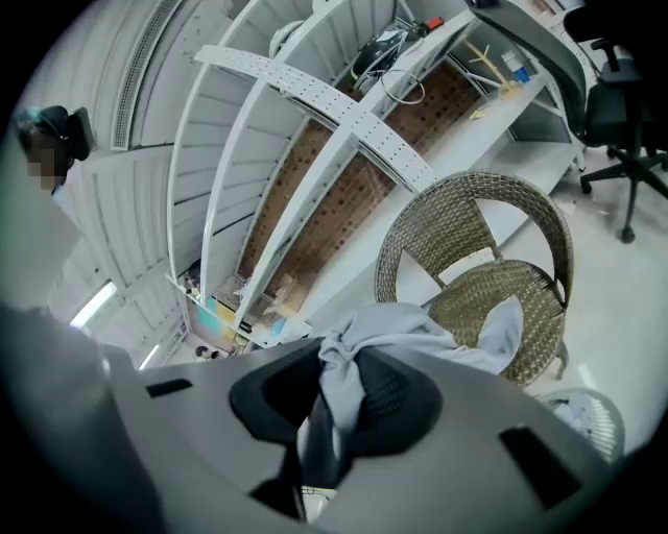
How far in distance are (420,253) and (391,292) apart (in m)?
0.171

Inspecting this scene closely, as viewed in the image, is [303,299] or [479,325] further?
[303,299]

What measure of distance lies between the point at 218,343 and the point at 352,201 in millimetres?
5221

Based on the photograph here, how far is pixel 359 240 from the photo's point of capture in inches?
41.53

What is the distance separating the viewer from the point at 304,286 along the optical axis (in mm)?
1331

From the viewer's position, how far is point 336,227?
138.0cm

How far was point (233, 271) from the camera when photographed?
176.4cm

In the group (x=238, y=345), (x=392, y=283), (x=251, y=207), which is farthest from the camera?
(x=238, y=345)

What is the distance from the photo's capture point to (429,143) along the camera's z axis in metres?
0.892

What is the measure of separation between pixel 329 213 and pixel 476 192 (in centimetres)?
112.1

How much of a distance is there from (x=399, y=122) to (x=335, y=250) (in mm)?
1195

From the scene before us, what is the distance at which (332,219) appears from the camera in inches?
52.94

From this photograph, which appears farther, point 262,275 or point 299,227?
point 299,227

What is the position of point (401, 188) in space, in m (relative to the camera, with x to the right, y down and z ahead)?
(0.414, -0.498, 0.938)

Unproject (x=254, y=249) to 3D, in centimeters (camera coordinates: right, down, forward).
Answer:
(-94.7, -15.3, 162.6)

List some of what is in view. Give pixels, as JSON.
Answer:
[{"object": "garment", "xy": [418, 335]}, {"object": "chair", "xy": [491, 209]}]

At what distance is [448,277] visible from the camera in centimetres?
52.1

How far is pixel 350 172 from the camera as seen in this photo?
3.661 feet
